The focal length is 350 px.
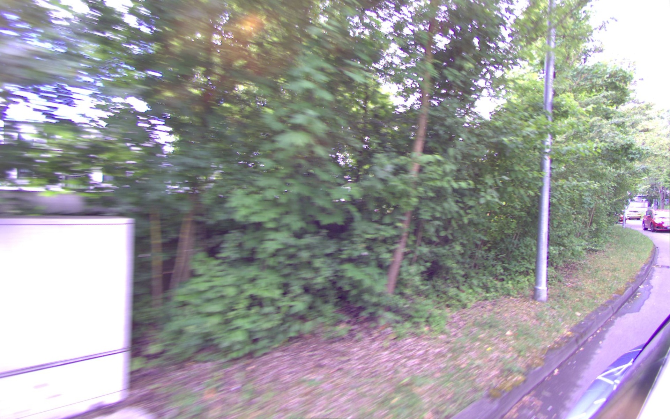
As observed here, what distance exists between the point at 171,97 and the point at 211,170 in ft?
2.60

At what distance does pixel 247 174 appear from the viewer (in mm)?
3462

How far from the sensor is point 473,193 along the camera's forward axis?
179 inches

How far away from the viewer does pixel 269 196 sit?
2833 millimetres

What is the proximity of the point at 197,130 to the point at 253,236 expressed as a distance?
1024 mm

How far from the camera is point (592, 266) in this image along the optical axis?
7991mm

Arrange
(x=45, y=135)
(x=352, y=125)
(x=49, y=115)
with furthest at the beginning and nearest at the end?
(x=352, y=125) > (x=45, y=135) > (x=49, y=115)

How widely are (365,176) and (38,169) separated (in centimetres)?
265

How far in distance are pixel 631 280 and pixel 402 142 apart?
20.5 ft

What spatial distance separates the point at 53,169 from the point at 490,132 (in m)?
4.20

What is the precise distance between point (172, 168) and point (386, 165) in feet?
6.09

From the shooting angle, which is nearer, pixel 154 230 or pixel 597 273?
pixel 154 230

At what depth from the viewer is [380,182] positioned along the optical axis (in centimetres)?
303

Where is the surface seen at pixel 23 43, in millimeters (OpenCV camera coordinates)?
(-1416, -716, 1596)

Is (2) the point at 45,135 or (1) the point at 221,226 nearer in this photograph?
(2) the point at 45,135

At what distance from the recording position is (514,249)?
5.95m

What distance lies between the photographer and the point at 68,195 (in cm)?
317

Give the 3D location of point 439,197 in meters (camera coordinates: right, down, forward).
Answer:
(1.36, -0.10, 4.35)

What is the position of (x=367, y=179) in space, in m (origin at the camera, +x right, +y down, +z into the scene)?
(0.33, -0.23, 3.10)

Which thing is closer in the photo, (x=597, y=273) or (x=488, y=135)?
(x=488, y=135)

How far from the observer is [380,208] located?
3.61 m

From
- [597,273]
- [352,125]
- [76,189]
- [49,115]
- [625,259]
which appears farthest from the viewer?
[625,259]

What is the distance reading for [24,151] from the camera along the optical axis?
2486mm
